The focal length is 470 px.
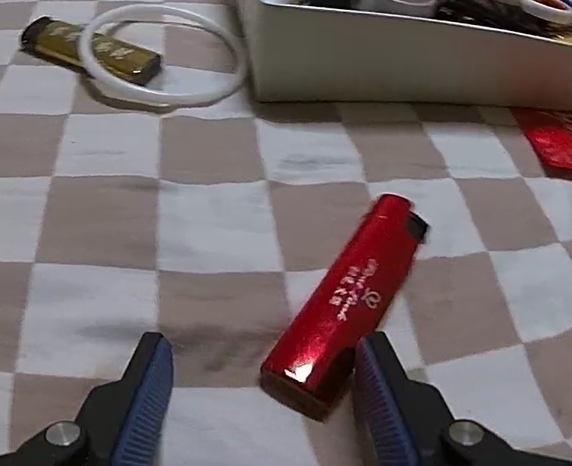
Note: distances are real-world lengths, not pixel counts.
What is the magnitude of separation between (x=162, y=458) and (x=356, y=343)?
60 millimetres

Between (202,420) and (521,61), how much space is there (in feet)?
0.692

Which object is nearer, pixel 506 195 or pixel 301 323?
pixel 301 323

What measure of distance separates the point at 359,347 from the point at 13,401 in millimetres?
92

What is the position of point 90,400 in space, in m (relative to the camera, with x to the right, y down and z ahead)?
(-0.040, 0.035, 0.086)

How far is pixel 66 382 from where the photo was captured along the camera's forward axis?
0.109m

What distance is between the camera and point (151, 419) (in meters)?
0.096

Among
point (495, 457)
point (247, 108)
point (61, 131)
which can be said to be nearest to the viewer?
point (495, 457)

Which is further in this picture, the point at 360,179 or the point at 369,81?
the point at 369,81

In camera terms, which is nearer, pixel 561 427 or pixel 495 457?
pixel 495 457

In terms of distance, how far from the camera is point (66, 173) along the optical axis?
154 mm

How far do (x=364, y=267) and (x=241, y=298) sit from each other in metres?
0.038

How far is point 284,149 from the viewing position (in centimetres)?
18.1

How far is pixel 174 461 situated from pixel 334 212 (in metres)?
0.099

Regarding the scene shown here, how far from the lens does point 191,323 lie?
0.129 m

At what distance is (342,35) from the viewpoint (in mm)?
177

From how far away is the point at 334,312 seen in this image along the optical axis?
0.417 feet

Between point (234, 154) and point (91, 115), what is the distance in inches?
2.49

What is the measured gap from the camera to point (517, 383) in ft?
0.426

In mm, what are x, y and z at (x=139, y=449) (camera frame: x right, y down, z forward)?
(-29, 44, 84)

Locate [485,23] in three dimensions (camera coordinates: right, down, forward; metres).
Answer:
(0.119, -0.122, 0.236)

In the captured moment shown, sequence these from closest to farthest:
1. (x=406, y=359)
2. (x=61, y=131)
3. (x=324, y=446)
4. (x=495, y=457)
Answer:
(x=495, y=457)
(x=324, y=446)
(x=406, y=359)
(x=61, y=131)

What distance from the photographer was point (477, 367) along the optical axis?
0.435ft
